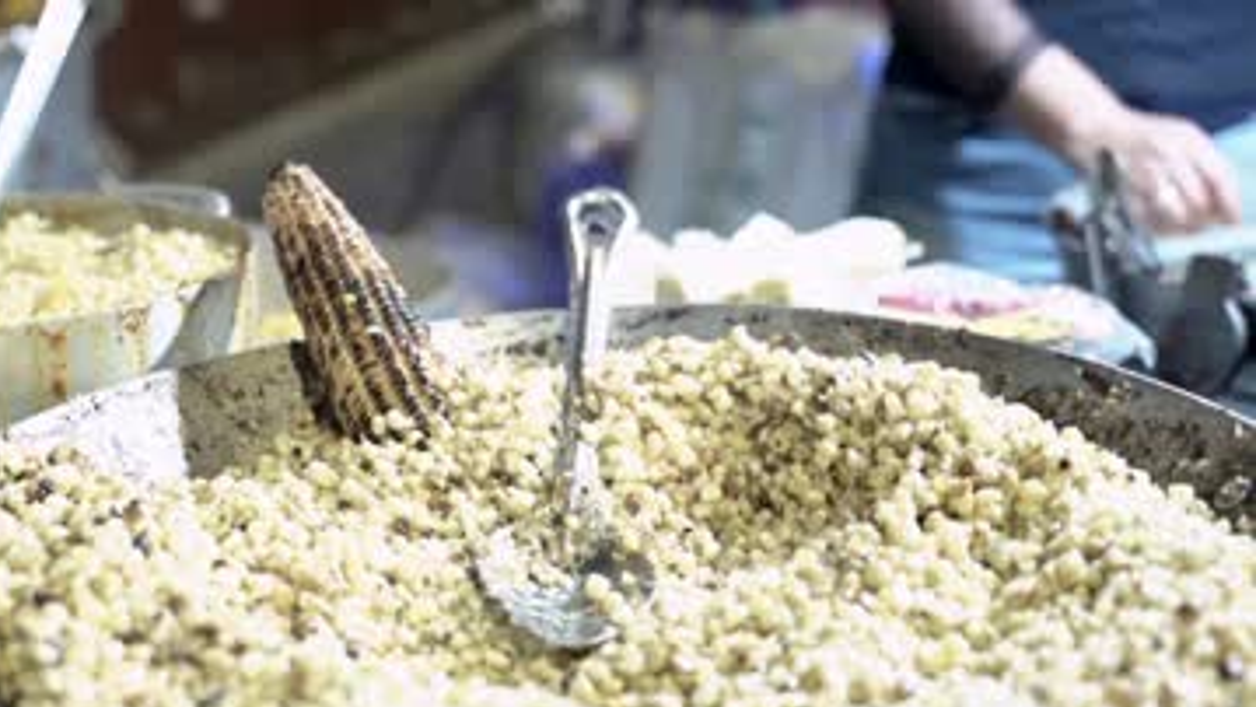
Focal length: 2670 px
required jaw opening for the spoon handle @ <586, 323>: 2 cm
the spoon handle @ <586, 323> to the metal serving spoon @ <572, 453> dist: 8 cm
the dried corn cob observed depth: 158 cm
